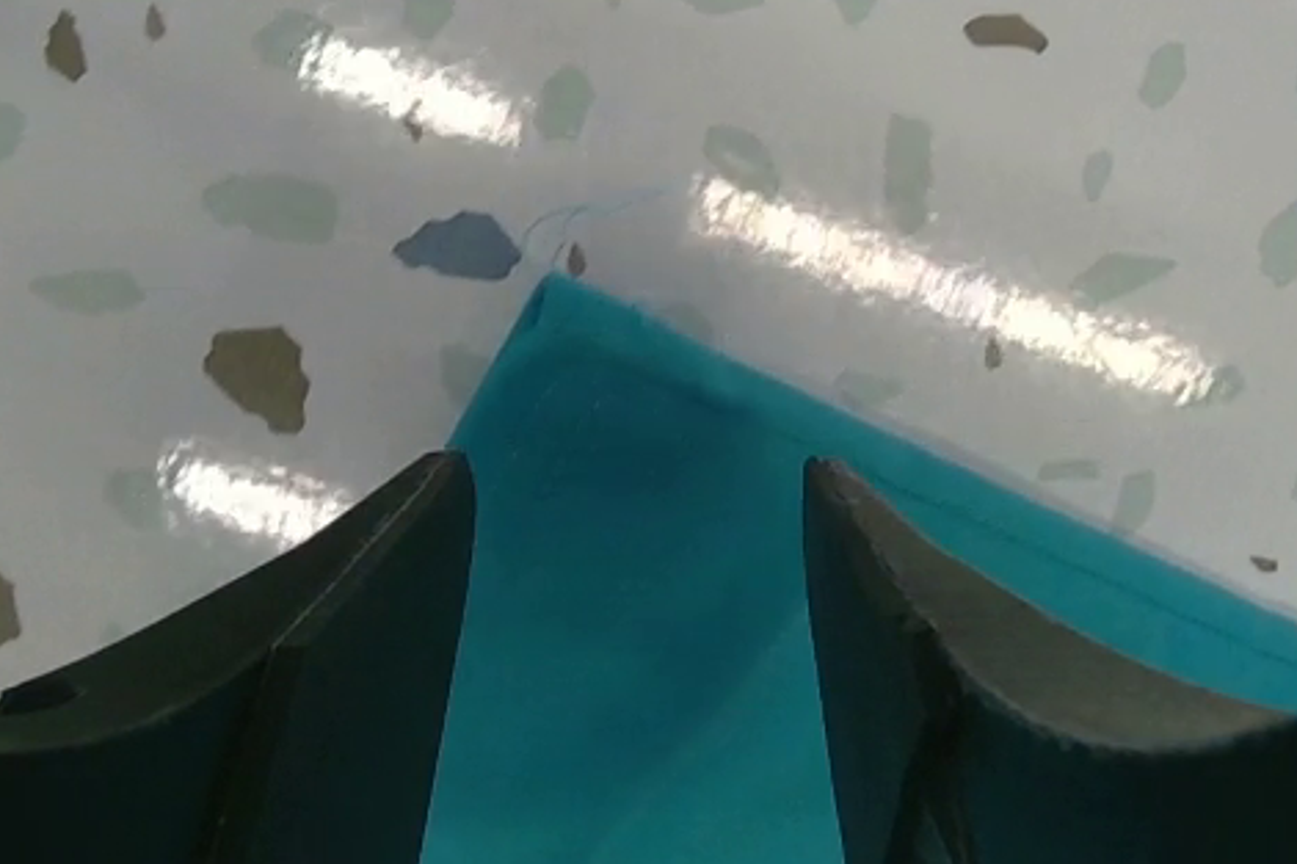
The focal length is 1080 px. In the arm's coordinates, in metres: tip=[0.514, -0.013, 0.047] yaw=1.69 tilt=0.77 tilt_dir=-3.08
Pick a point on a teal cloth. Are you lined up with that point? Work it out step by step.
Teal cloth: at (630, 801)
Where the gripper would land if lowered straight down: (631, 436)
Gap right in the picture ≈ 0.000 m
Gap up in the picture ≈ -0.064 m
Picture right, in the arm's axes = (cos(yaw), sin(yaw)) = (cos(1.69), sin(1.69)) = (-0.119, 0.993)
Picture up, in the arm's axes = (-sin(yaw), cos(yaw)) = (-0.993, -0.119)
Move = gap right × picture right + gap up × picture up = 0.000 × (-0.119, 0.993) + (-0.064) × (-0.993, -0.119) = (0.064, 0.008) m
New position = tip + move = (0.514, -0.013) + (0.064, 0.008) = (0.578, -0.005) m
Length of the move = √(0.064² + 0.008²) = 0.064 m
Lined up (within 0.02 m)? 0.064 ≥ 0.02, so no
